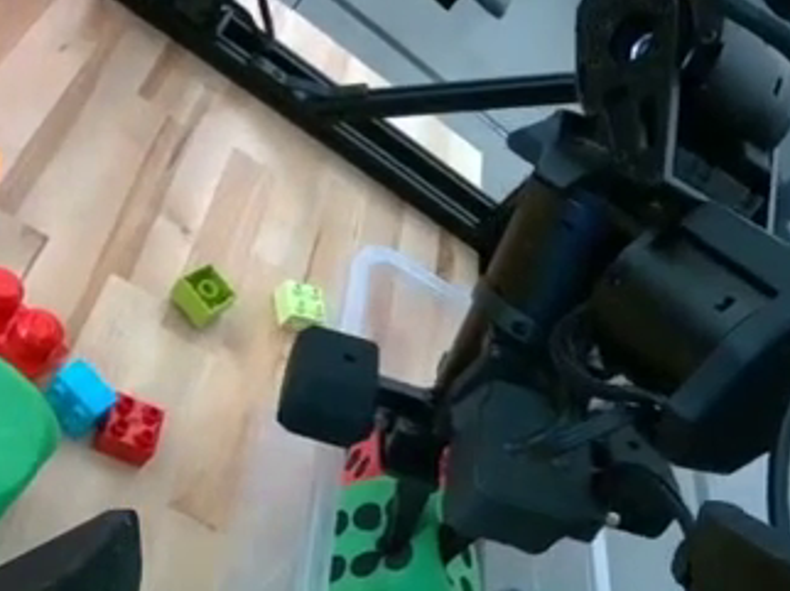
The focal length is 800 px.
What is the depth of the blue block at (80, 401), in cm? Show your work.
Actual size ≈ 3.6 cm
Edge pixels: (55, 373), (99, 422)
Apparent size = √((99 − 55)² + (422 − 373)²) = 66 px
Depth = focal length × actual size ÷ apparent size = 800 × 3.6 ÷ 66 = 43.6 cm
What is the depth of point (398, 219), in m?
0.768
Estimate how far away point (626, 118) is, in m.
0.279
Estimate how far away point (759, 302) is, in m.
0.254
